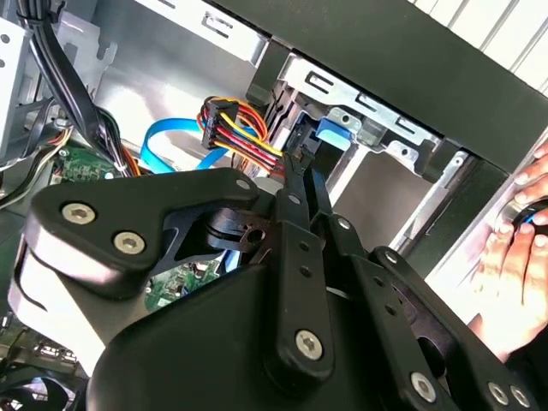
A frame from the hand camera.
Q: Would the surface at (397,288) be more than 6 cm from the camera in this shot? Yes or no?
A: yes
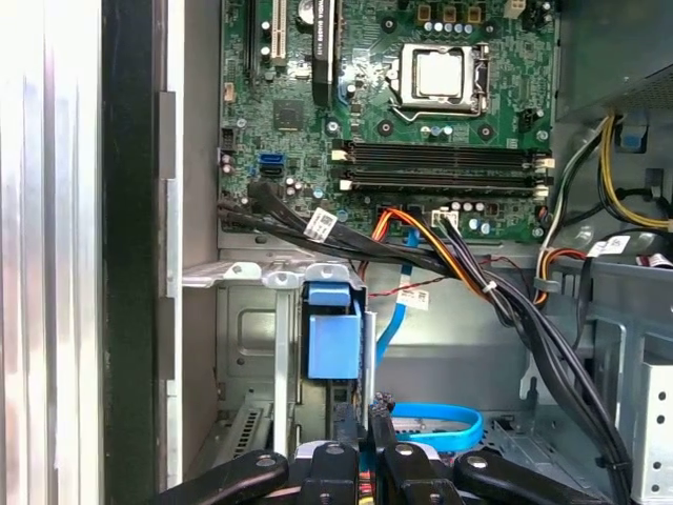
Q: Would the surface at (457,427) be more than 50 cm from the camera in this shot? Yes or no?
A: no
